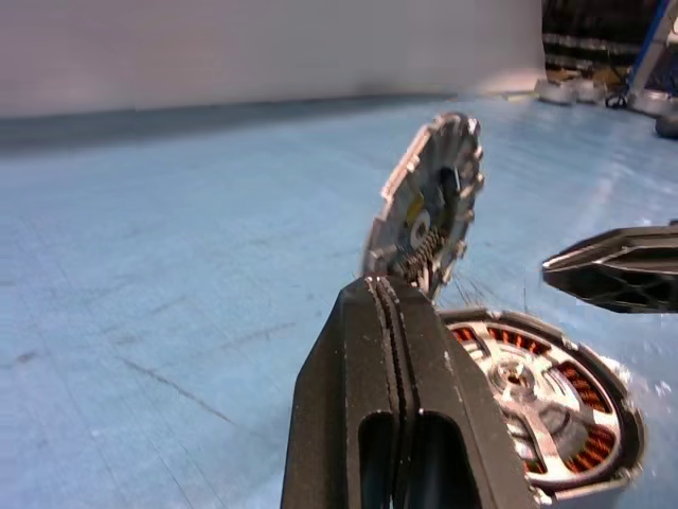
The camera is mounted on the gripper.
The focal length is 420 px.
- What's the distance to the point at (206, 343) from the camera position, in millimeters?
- The estimated depth of the point at (206, 343) from the camera is 213 mm.
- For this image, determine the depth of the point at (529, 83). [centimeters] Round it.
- The z-distance from the camera to the point at (529, 83) is 95 cm.
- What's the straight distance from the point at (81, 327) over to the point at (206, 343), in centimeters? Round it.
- The vector from the point at (81, 327) to the point at (206, 343) has a length of 7 cm.
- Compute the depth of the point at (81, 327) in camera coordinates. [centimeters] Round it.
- In camera coordinates, the point at (81, 327) has a depth of 22 cm.
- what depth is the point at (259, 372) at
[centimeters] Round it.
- From the viewpoint of this photo, the point at (259, 372) is 20 cm away.
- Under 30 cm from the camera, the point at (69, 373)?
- Yes.
